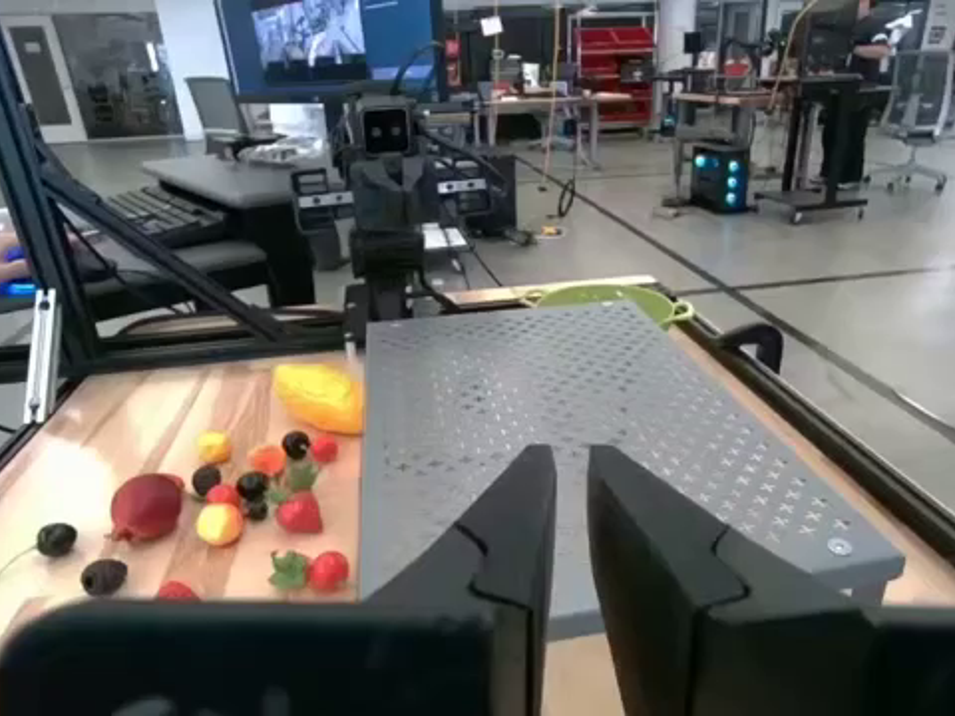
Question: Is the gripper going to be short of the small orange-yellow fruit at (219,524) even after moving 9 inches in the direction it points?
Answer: Yes

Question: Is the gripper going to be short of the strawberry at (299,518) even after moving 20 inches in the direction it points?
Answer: No

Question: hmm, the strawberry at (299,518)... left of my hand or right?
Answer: Left

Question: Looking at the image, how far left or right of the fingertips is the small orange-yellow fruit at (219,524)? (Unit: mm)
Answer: 226 millimetres to the left

